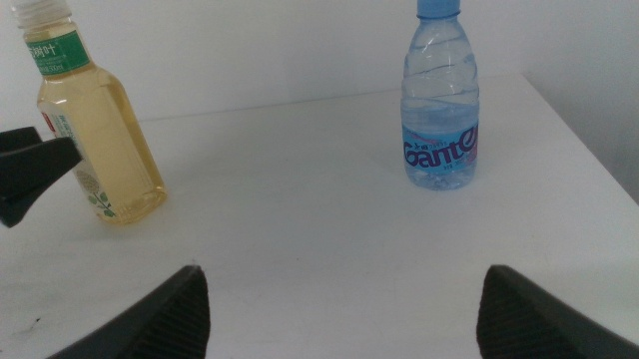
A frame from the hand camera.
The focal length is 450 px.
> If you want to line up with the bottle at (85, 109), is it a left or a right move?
left
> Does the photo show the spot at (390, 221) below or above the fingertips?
above
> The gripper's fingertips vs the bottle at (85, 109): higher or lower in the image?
lower
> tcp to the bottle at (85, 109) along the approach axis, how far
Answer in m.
0.268
